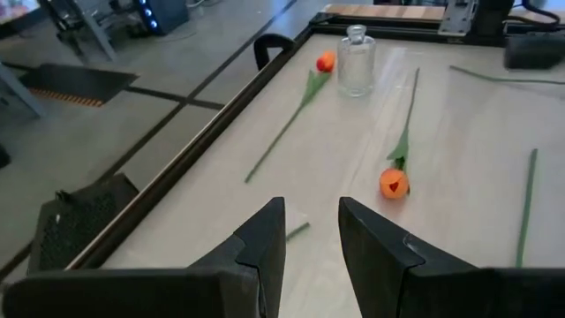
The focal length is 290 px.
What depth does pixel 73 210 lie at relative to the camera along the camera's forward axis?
2.631ft

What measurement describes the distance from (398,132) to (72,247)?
0.804m

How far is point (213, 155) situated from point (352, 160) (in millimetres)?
221

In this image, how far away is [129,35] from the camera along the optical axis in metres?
3.236

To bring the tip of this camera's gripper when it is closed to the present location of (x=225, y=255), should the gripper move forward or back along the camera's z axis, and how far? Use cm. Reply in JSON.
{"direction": "back", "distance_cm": 4.6}

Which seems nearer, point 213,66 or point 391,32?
point 391,32

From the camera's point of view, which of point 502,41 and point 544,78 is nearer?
point 544,78

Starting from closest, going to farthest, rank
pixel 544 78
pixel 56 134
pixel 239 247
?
pixel 239 247 < pixel 544 78 < pixel 56 134

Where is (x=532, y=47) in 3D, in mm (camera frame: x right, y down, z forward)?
(422, -195, 483)

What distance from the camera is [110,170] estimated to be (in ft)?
5.813

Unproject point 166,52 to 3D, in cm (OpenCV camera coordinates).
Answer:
(-117.6, -107.8, 280.8)

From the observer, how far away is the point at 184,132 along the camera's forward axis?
1.928 meters

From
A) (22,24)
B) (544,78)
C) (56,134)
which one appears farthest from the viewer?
(22,24)

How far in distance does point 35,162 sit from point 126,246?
85.22 inches

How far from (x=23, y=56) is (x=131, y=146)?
2.683 m

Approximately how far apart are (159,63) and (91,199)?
2217 millimetres

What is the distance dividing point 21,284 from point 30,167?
253.3 cm

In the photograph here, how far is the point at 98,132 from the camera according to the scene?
2.072 meters

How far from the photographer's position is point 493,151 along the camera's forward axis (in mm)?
392

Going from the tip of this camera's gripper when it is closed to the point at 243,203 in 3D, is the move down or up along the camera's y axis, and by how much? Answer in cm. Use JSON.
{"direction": "down", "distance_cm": 3.9}

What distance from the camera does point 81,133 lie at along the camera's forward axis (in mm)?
2096

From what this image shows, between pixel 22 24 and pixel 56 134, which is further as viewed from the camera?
pixel 22 24

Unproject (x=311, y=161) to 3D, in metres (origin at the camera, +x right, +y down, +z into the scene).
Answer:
(0.038, -0.001, 0.430)

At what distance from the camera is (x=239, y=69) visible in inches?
94.25

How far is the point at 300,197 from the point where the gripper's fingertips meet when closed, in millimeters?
282

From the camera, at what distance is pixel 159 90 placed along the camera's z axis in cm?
234.6

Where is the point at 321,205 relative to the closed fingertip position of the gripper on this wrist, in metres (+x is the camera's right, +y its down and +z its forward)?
(0.037, 0.038, 0.267)
